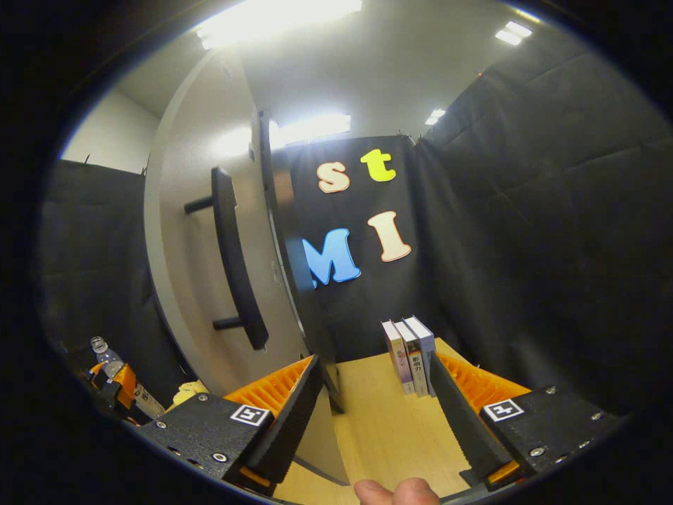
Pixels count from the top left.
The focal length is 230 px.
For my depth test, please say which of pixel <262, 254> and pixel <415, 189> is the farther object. Pixel <415, 189>
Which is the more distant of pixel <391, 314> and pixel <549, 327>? Pixel <391, 314>
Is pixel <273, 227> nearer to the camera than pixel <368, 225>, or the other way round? Pixel <273, 227>
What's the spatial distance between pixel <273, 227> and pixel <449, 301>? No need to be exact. 965 mm
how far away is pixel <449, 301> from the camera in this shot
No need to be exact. 1025 mm
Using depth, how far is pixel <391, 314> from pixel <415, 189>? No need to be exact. 844 mm
